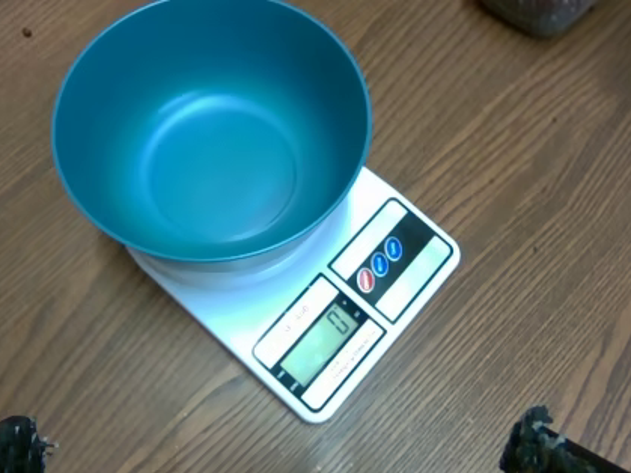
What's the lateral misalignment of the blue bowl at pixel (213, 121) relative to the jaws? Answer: left: 4.5 cm
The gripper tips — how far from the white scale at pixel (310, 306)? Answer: 21.1 cm
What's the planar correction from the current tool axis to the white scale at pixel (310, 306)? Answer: right: 1.9 cm, down: 8.1 cm
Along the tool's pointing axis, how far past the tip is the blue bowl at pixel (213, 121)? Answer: 26.5 cm
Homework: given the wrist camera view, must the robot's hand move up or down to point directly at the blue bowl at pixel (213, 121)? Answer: up
